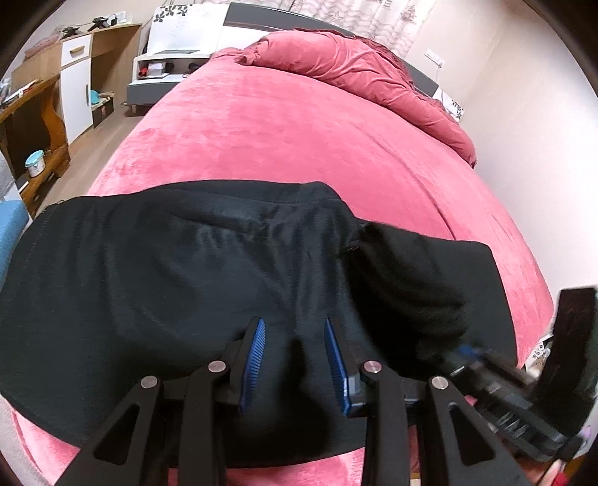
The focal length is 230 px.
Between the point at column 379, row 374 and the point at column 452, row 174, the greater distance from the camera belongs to the point at column 452, row 174.
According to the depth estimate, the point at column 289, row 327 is 0.16 meters from the camera.
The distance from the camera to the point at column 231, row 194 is 0.20 meters.
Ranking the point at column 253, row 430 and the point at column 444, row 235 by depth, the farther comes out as the point at column 444, row 235.
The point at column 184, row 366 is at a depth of 0.12 meters.
